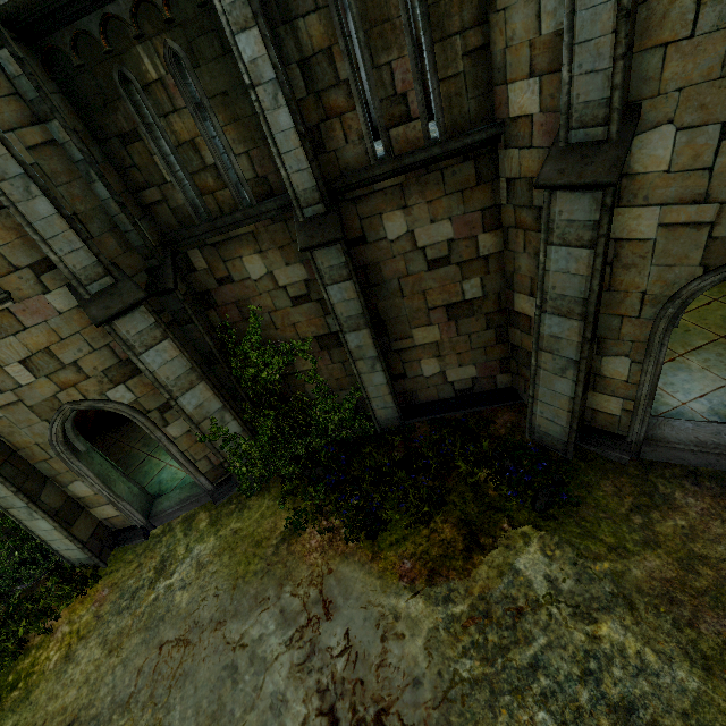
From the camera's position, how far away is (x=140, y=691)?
661 cm

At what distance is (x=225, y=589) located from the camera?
24.9 ft

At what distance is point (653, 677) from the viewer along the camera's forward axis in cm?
495

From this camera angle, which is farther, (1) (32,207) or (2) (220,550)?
(2) (220,550)

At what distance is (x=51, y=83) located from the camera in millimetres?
5859

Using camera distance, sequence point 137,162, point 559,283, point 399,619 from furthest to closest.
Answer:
point 137,162
point 399,619
point 559,283

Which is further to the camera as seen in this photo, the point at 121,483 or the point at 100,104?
the point at 121,483

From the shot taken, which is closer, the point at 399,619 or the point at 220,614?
the point at 399,619

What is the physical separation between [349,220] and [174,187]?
3398mm

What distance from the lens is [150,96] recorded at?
19.8 ft

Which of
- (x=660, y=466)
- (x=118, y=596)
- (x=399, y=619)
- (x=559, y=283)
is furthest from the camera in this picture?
(x=118, y=596)

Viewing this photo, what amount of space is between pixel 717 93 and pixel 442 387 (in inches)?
260

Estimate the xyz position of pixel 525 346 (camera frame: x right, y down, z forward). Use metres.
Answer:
(3.56, -0.36, 7.94)

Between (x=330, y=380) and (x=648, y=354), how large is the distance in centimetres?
649

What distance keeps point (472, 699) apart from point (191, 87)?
10477 millimetres

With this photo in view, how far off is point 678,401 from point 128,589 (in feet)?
42.6

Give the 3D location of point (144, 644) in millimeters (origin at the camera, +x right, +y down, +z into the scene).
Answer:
(-4361, 5630, 7250)

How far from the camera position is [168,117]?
6203mm

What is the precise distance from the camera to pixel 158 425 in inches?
329

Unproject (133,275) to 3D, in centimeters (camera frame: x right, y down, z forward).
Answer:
(-462, -177, 730)

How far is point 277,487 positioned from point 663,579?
774 cm

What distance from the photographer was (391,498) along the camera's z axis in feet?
25.5

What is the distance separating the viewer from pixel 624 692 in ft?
16.1
